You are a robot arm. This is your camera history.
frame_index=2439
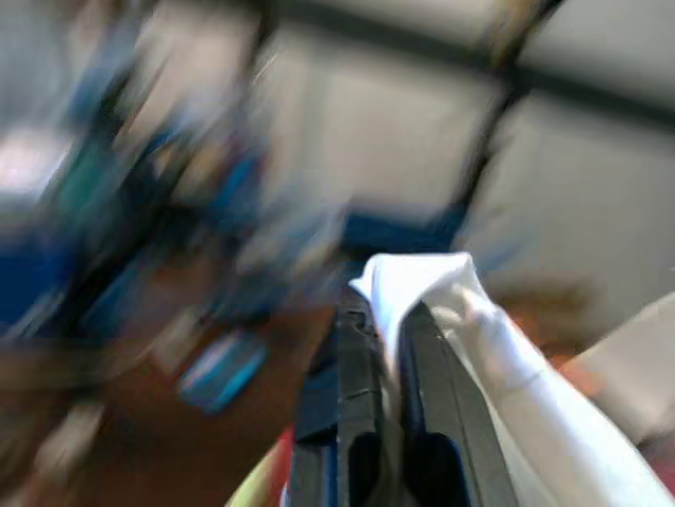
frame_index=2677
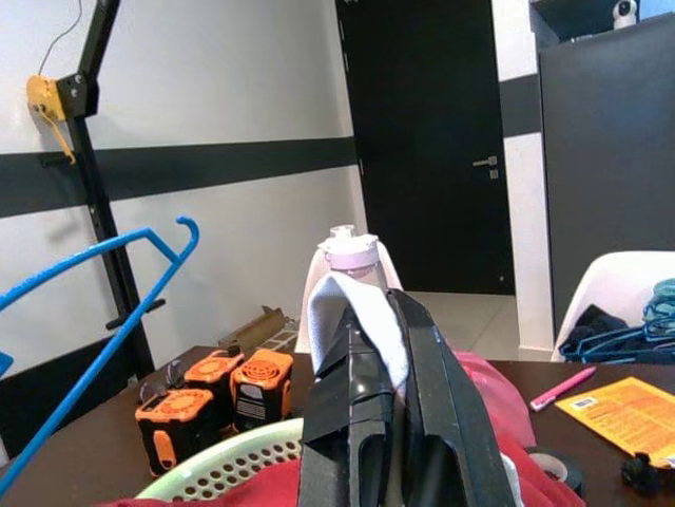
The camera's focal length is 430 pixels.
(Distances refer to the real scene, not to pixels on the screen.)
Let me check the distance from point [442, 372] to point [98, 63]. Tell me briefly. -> approx 151.5 centimeters
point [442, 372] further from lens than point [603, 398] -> Nope.
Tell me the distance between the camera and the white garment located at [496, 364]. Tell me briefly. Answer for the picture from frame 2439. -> Somewhere near 9.3 centimeters.
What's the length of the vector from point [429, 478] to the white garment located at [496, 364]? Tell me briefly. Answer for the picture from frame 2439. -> 3.6 centimeters or so.
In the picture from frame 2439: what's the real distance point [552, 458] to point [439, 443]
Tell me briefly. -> Close to 3.3 centimeters.
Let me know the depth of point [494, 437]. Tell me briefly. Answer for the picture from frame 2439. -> Looks like 6.6 centimeters.
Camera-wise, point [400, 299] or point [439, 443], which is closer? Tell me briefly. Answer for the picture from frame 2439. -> The closer one is point [439, 443].
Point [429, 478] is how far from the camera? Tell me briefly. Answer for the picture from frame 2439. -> About 6.5 centimeters.
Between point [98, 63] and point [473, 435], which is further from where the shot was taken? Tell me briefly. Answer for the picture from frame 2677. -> The farther one is point [98, 63].
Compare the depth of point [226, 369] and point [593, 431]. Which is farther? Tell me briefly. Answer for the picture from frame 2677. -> The more distant is point [226, 369].
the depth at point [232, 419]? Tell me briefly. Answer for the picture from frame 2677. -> That's 51.9 centimeters.
